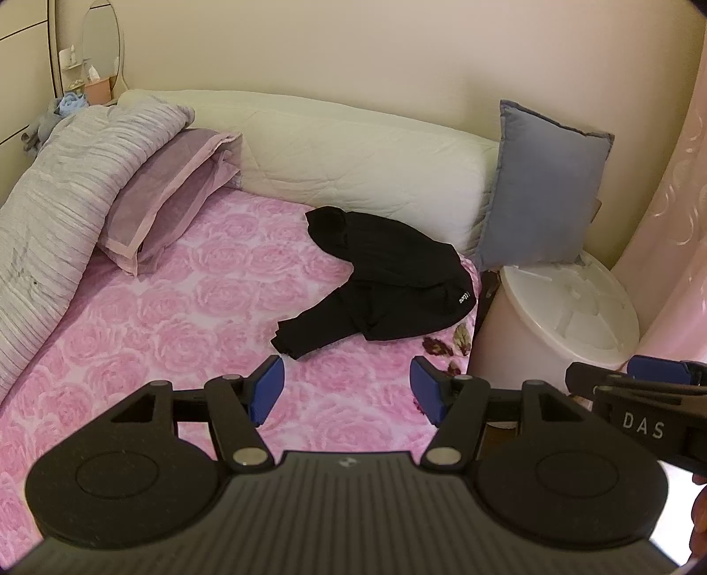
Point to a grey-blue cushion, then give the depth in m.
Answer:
(544, 195), 0.697 m

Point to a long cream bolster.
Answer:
[354, 164]

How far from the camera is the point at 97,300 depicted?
632 millimetres

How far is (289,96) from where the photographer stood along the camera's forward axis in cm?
87.2

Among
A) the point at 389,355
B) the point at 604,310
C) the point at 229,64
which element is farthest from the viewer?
the point at 229,64

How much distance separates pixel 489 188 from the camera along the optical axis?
0.751m

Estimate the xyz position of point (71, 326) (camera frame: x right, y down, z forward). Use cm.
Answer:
(-65.7, 9.5, 56.9)

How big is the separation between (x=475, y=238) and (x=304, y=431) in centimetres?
64.3

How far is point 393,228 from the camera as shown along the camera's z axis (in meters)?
0.801

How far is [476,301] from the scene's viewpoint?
70.3 centimetres

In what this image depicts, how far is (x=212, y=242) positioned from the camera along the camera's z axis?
31.86 inches

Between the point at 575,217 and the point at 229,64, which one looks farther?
the point at 229,64

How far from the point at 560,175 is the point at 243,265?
831mm

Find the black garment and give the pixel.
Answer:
(389, 274)

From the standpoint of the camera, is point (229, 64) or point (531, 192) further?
point (229, 64)

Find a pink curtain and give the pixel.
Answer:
(663, 221)

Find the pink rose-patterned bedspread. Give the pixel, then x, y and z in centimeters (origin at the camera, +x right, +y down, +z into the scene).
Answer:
(177, 319), at (-36.9, 7.0, 63.8)

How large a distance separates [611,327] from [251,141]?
1158 mm

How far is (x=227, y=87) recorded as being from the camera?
3.109ft

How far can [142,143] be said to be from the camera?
0.663 metres

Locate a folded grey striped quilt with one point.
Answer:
(66, 186)

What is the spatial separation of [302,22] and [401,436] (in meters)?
1.098

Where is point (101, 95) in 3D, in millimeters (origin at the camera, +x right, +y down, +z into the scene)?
(-1137, -879, 994)
